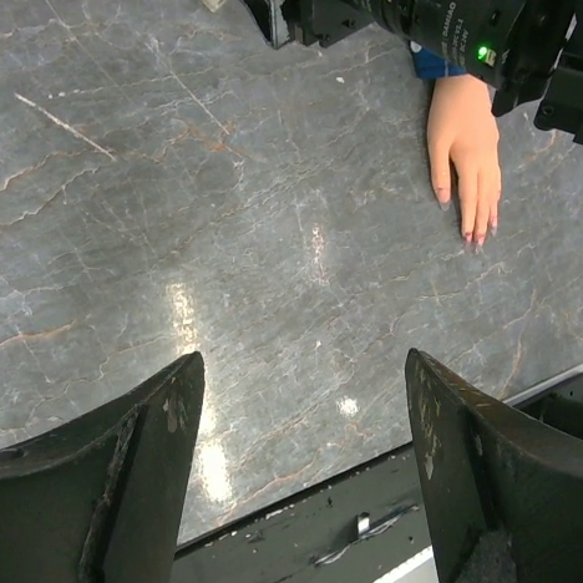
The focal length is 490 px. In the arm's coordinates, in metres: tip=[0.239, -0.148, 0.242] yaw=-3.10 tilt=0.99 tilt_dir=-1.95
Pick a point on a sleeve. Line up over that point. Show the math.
Sleeve: at (431, 67)
Going straight down, the gripper lands at: (138, 324)
Gap right in the picture ≈ 0.264 m
Gap up in the picture ≈ 0.234 m
Picture right, in the arm's axes = (cos(yaw), sin(yaw)) = (cos(-3.10), sin(-3.10)) = (-0.999, -0.042)
Picture up, in the arm's axes = (-sin(yaw), cos(yaw)) = (0.042, -0.999)
Move = gap right × picture right + gap up × picture up = 0.264 × (-0.999, -0.042) + 0.234 × (0.042, -0.999) = (-0.254, -0.245) m
Goal = tip + move = (0.239, -0.148) + (-0.254, -0.245) = (-0.015, -0.393) m
Length of the move = √((-0.254)² + (-0.245)²) = 0.353 m
Already lined up (within 0.02 m)? 0.353 ≥ 0.02, so no
